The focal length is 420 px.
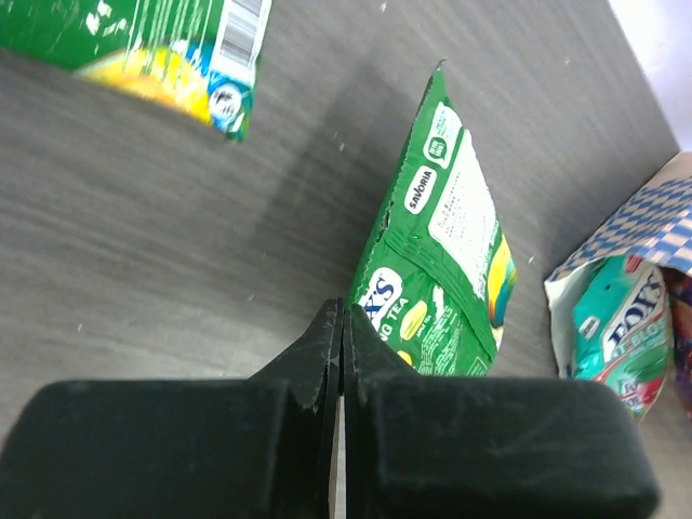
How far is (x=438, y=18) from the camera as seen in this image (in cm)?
22.7

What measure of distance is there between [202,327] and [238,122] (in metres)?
0.084

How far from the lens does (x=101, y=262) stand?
0.496 feet

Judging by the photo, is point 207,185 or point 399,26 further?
point 399,26

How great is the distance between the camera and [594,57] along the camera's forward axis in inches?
12.77

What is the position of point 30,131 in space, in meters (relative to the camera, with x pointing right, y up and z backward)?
(-0.101, 0.042, -0.134)

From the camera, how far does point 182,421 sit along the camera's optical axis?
33mm

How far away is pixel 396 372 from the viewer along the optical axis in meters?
0.085

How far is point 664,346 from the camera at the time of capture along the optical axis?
0.348 m

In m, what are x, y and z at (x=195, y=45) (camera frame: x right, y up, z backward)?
(-0.050, 0.071, -0.138)

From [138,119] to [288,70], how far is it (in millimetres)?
66

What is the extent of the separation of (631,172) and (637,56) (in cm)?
10.0

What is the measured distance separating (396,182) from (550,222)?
215 mm

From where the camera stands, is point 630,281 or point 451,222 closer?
point 451,222

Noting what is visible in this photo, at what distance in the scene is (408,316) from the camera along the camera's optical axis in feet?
0.556

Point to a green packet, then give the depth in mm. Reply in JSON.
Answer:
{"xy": [141, 43], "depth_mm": 129}

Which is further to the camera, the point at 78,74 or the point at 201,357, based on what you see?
the point at 201,357

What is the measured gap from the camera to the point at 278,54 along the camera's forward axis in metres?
0.178
